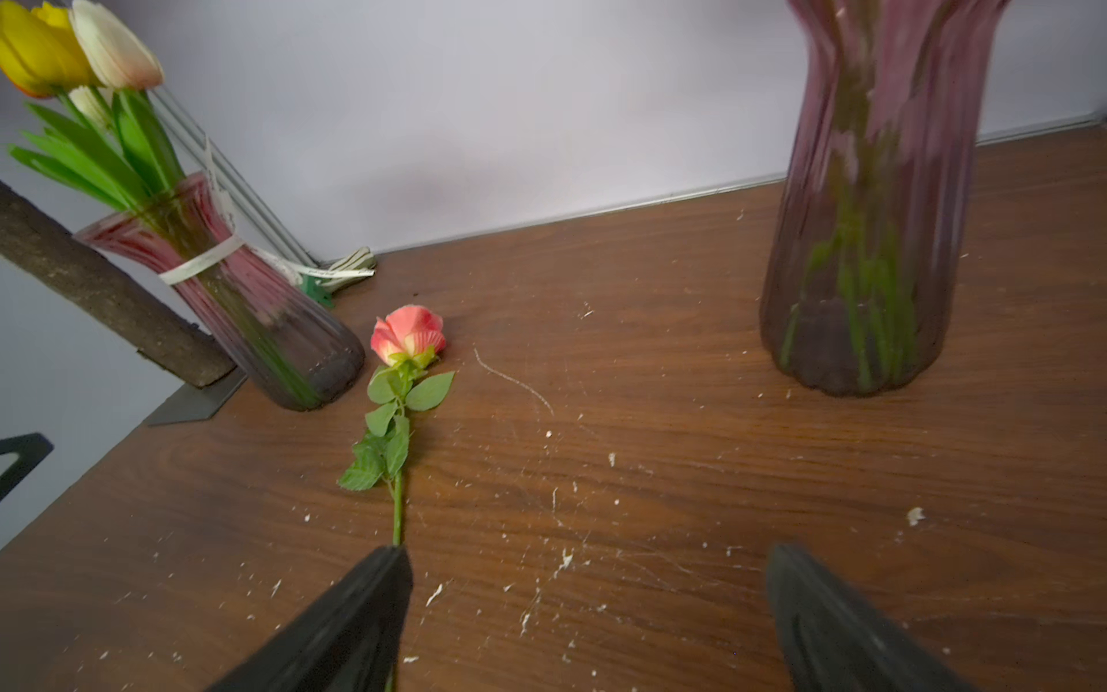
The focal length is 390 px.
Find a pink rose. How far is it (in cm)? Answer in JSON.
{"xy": [409, 333], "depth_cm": 40.4}
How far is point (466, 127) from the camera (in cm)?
53.2
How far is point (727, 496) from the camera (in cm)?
23.4
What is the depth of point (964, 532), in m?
0.19
